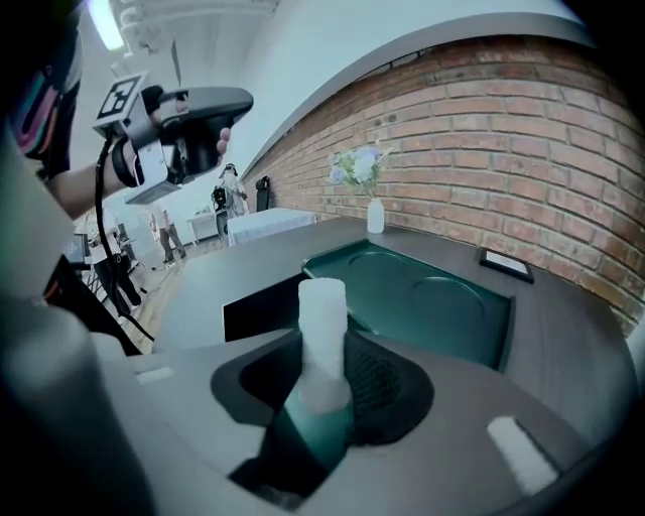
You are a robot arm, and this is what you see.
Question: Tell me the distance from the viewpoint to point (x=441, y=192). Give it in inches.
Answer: 15.8 in

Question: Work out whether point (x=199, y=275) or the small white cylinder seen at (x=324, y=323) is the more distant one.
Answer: point (x=199, y=275)

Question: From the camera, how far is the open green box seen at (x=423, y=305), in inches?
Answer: 5.1 in

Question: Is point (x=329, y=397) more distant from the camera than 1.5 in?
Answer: yes

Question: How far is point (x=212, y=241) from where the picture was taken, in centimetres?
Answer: 331.1 cm

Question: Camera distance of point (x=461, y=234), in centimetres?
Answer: 39.2 cm

